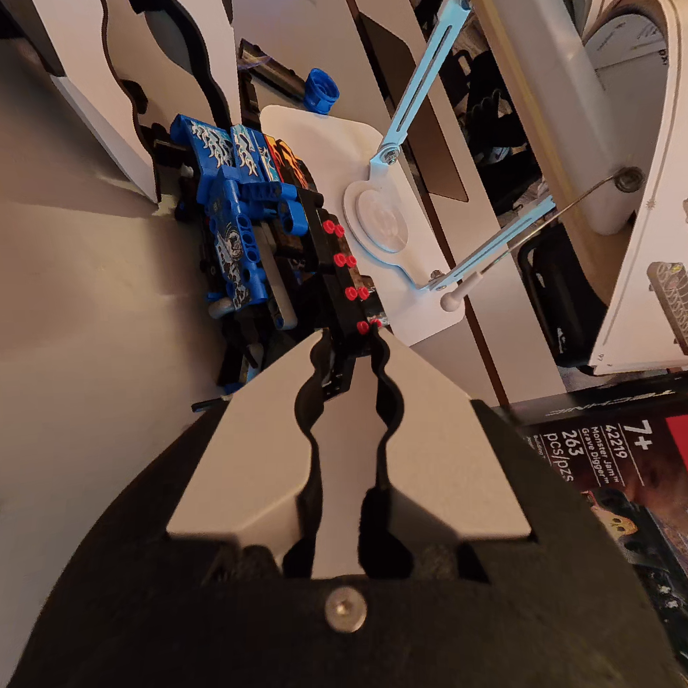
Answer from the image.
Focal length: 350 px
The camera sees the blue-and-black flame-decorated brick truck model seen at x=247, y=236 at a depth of 7 inches.
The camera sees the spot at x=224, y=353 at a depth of 8 inches.
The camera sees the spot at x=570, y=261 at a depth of 47 inches.
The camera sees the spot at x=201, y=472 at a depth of 3 inches.
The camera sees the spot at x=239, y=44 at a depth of 12 inches.
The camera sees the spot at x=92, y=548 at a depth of 2 inches.
